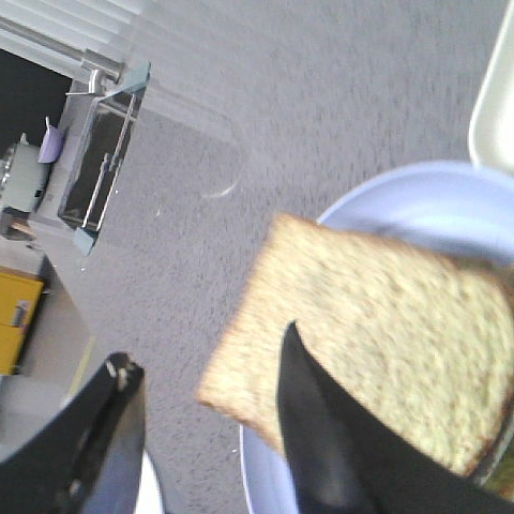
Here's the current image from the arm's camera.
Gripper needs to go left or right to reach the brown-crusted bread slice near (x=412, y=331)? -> right
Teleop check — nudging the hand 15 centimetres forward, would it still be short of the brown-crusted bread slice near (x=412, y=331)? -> No
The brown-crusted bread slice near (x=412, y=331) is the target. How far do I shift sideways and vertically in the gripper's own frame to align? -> Right by 8.4 centimetres and down by 3.8 centimetres
